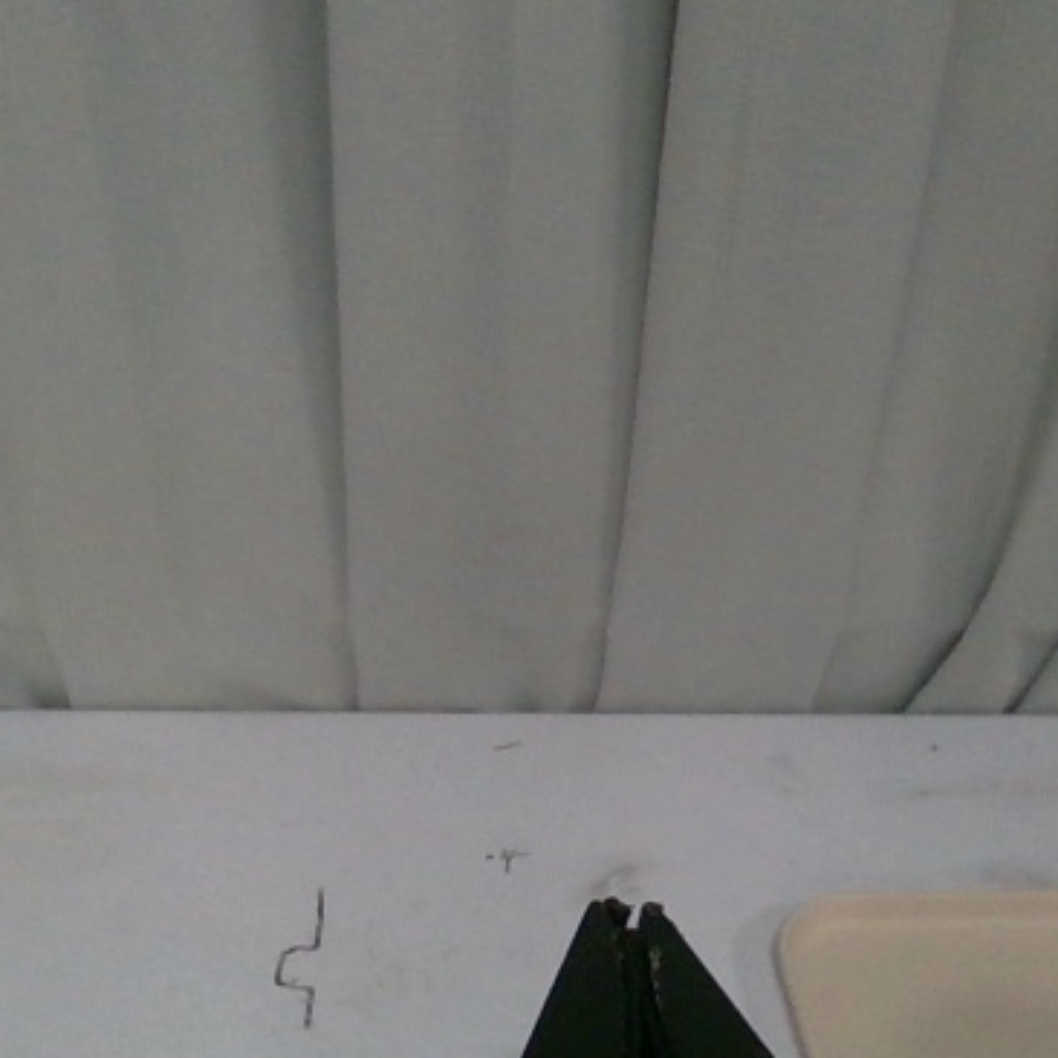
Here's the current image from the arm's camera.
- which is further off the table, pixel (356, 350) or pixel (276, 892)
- pixel (356, 350)
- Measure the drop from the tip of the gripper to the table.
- 25.0 centimeters
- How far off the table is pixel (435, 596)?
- 8.1 centimeters
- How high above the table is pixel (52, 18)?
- 31.4 centimeters
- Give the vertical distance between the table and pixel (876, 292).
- 22.6 centimeters
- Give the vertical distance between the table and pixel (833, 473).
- 14.8 centimeters
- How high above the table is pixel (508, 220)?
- 25.0 centimeters
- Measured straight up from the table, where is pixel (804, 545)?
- 11.1 centimeters
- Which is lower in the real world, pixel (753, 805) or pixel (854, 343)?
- pixel (753, 805)
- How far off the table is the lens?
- 32.0 centimeters
